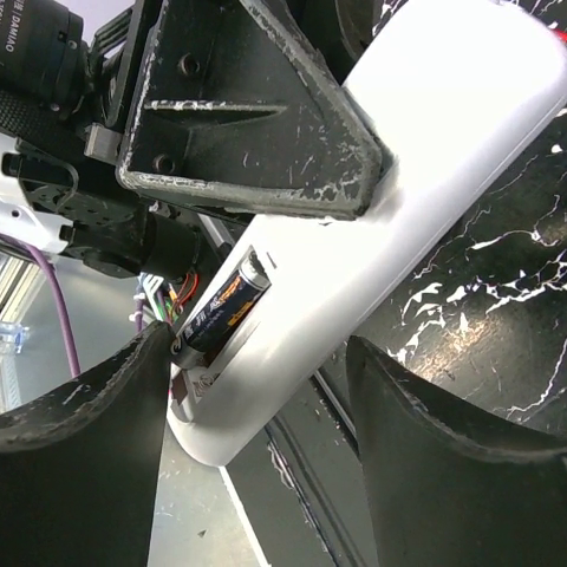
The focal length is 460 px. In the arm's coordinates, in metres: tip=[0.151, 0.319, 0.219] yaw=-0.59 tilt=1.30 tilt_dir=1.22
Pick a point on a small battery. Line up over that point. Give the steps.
Small battery: at (247, 284)
Going straight down, the gripper lands at: (266, 348)
Gap right in the image ≈ 0.017 m (as if seen from straight overhead; perspective puts the point's pixel left of the landing spot)
Gap up in the image ≈ 0.011 m
Image right, in the arm's axes = (cos(yaw), sin(yaw)) = (cos(-0.59), sin(-0.59)) = (0.831, -0.556)
Image up, in the arm's axes = (-sin(yaw), cos(yaw)) = (0.556, 0.831)
Move = gap right * image right + gap up * image up = 0.017 * (0.831, -0.556) + 0.011 * (0.556, 0.831) = (0.020, 0.000) m
Target = tip + move = (0.151, 0.319) + (0.020, 0.000) = (0.171, 0.319) m
Length of the move = sqrt(0.020^2 + 0.000^2) = 0.02000 m
Already lined up (within 0.02 m)? 0.02000 >= 0.02, so no
